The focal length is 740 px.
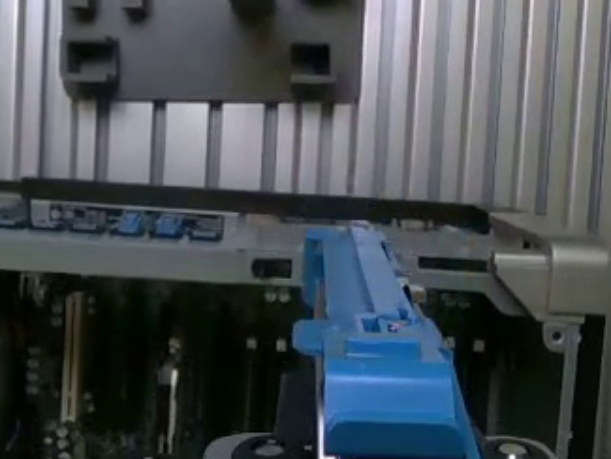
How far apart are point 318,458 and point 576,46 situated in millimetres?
491

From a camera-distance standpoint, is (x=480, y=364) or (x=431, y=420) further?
(x=480, y=364)

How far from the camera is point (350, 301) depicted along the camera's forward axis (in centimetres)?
15.1

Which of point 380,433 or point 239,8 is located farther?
point 239,8

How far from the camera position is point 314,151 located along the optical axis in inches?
20.70

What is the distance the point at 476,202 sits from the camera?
53.5 cm

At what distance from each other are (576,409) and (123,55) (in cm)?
36.2

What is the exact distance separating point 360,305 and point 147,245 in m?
0.227

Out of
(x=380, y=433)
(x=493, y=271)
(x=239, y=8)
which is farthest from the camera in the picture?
(x=239, y=8)

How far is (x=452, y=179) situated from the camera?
53.3 cm

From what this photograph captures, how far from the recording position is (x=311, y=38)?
0.510 m

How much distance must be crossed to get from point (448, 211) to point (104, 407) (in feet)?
0.901

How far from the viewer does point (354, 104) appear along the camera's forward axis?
1.716 ft

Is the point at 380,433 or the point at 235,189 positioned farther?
the point at 235,189

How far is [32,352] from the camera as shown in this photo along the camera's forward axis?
507 mm

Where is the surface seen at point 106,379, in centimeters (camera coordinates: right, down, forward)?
(-13.7, 10.2, 51.6)

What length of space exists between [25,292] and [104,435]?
0.376 ft

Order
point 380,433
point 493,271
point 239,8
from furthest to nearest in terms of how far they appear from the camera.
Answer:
point 239,8, point 493,271, point 380,433

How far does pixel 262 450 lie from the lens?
0.351ft

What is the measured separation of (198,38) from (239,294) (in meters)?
0.180

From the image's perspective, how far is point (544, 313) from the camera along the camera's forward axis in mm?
371

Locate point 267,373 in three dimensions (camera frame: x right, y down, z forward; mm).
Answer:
(-26, 98, 516)

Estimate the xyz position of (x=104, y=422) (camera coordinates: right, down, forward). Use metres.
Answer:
(-0.139, 0.132, 0.520)
